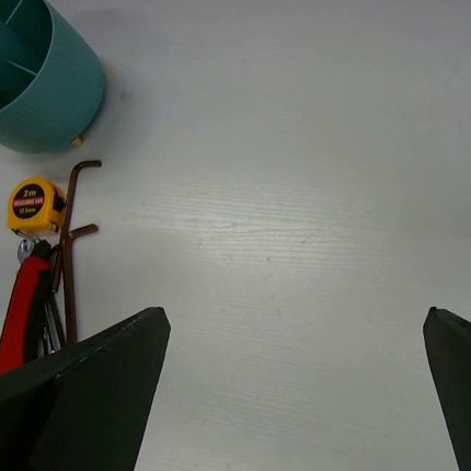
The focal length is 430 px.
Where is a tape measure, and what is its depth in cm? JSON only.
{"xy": [35, 208], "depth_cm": 44.6}
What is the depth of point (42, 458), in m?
0.08
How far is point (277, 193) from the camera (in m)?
0.41
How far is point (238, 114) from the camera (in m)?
0.44
